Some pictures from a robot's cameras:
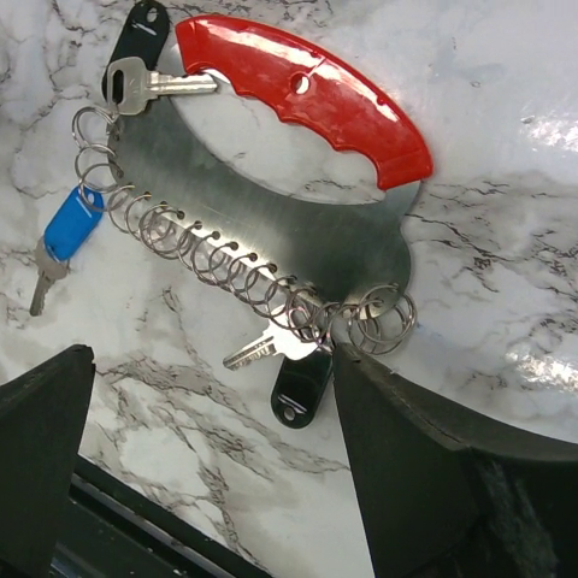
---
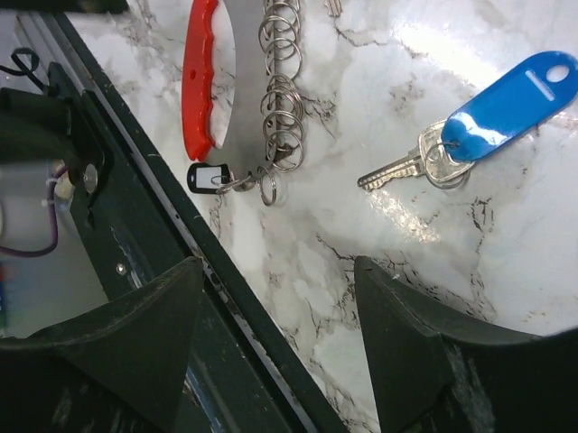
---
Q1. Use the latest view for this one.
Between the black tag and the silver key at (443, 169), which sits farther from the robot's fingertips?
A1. the black tag

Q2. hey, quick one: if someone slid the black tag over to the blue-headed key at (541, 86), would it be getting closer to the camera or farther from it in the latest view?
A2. closer

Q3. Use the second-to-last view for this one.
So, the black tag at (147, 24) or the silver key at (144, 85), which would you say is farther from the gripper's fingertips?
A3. the black tag

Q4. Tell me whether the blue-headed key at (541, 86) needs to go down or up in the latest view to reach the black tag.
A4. down

